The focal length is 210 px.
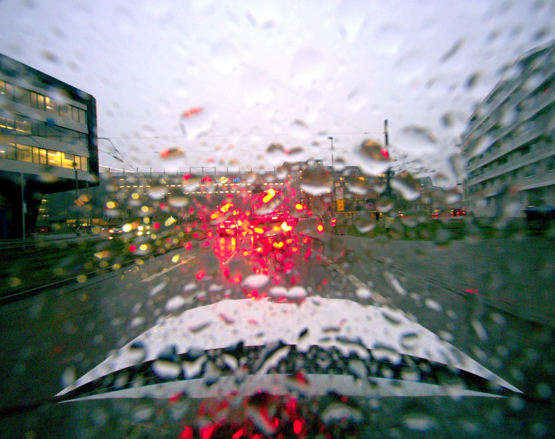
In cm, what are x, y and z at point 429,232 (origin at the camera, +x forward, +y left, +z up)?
(1484, -1061, -99)

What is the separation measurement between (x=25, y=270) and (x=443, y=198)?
3478 cm

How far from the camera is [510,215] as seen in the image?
108 ft

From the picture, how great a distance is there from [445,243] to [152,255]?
13172mm

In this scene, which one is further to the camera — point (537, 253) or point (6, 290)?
point (537, 253)

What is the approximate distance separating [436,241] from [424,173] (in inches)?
206

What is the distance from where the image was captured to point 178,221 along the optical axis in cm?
7301

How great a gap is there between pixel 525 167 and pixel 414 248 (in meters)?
33.9

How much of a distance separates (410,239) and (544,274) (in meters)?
7.35

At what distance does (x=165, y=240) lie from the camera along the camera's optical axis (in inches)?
676

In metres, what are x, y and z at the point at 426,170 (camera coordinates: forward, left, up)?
(13.00, -9.11, 2.97)

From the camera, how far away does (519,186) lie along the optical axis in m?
29.1

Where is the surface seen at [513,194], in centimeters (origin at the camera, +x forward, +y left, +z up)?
(3176, -3544, 357)

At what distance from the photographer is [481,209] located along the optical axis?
141ft

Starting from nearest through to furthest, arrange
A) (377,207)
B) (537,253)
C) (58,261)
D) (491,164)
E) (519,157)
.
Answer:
(537,253)
(58,261)
(377,207)
(519,157)
(491,164)

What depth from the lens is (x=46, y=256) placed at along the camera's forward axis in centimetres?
1023

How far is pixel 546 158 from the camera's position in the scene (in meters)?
23.5

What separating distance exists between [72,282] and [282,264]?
24.7ft

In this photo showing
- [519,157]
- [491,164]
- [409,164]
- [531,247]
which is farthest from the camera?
[491,164]

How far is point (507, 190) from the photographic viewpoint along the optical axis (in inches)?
1263

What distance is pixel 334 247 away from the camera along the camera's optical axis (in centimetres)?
1699

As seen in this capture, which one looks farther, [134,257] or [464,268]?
[134,257]

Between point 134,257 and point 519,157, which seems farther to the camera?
point 519,157
